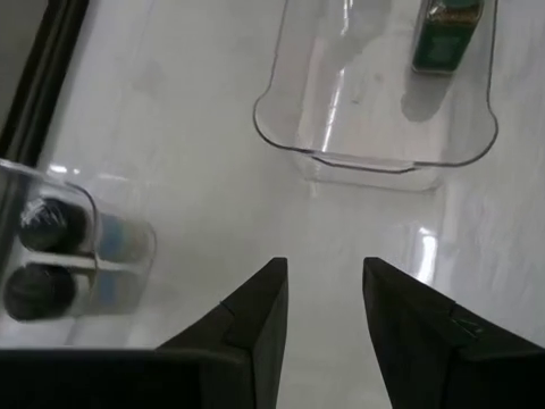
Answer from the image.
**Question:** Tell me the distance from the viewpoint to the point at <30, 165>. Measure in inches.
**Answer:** 17 in.

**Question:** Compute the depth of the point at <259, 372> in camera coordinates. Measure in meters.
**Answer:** 0.06 m.

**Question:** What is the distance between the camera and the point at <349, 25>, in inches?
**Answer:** 15 in.

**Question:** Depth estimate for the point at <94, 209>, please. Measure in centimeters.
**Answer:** 29 cm.

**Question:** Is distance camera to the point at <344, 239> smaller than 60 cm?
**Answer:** Yes.

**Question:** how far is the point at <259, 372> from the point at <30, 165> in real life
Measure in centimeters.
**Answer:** 47 cm.

